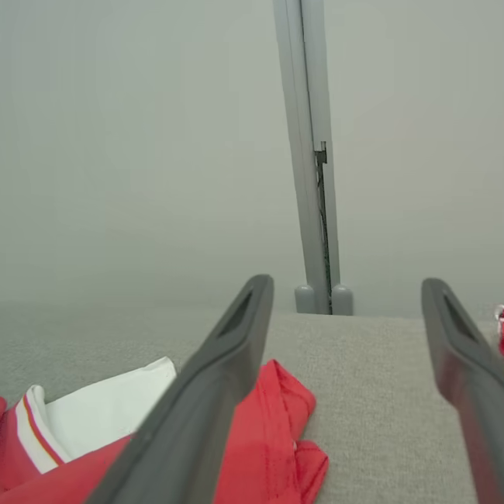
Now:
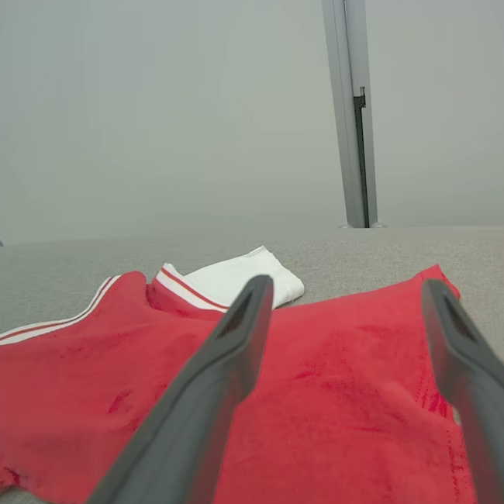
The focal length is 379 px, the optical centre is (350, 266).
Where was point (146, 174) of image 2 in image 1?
[85, 219]
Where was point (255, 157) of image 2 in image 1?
[205, 208]
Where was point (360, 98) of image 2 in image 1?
[321, 153]
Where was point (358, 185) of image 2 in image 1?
[319, 244]
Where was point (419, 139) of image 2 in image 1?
[385, 200]
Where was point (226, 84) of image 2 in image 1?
[173, 128]
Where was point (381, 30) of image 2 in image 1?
[344, 82]
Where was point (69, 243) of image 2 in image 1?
out of view
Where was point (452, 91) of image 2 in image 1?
[422, 152]
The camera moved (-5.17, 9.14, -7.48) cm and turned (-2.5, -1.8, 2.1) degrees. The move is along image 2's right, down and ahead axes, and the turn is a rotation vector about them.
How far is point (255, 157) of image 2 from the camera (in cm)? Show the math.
Same point in image 1: (205, 208)
Lens distortion: small
Corrected for the turn = (205, 208) rotated by (2.5, 1.8, -2.1) degrees = (215, 197)
Parallax in x = 215 - 255 = -40 px
Pixels from centre = 215 - 350 = -135 px
Depth = (focal length × move right - pixels from centre × move ahead) / parallax = (379 × (-5.17) - (-135) × (-7.48)) / (-40) = (-1959.43 - 1009.8) / (-40) = -2969.23 / (-40) = 74.2 cm
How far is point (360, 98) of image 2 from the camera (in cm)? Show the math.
Same point in image 1: (321, 153)
Lens distortion: small
Corrected for the turn = (321, 153) rotated by (2.5, 1.8, -2.1) degrees = (328, 136)
Parallax in y = 136 - 98 = 38 px
Pixels from centre = 136 - 266 = -130 px
Depth = (focal length × move down - pixels from centre × move ahead) / parallax = (379 × 9.14 - (-130) × (-7.48)) / 38 = (3464.06 - 972.4) / 38 = 2491.66 / 38 = 65.6 cm
